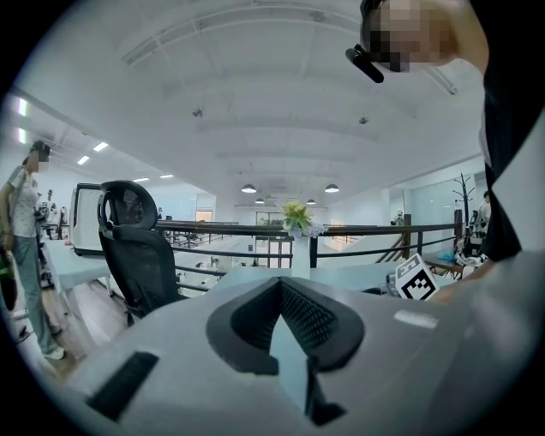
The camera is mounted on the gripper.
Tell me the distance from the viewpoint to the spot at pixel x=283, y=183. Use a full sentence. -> The spot at pixel x=283, y=183 has a depth from the camera of 6.21 m.
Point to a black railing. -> x=359, y=231
